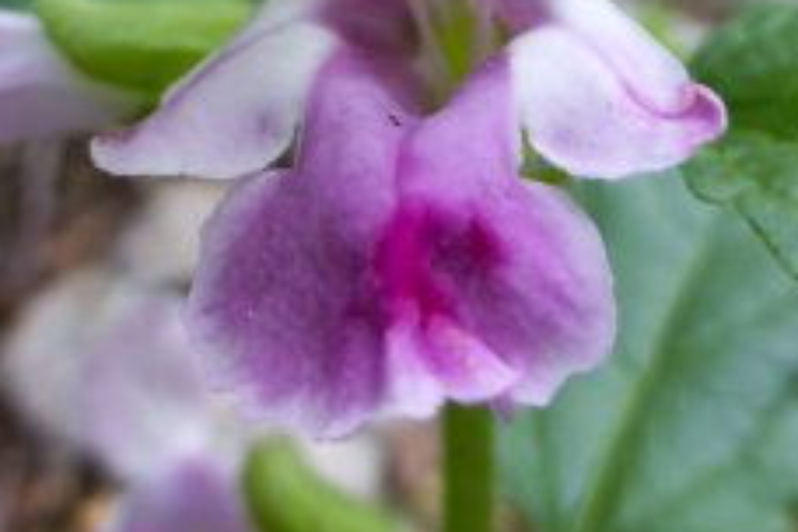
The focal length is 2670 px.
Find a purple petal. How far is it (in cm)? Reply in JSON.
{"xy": [397, 264], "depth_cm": 12.7}
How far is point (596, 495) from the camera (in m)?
0.19
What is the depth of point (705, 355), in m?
0.20
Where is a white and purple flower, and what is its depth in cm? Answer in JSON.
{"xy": [418, 57], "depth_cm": 14.2}
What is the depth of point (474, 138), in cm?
13.0
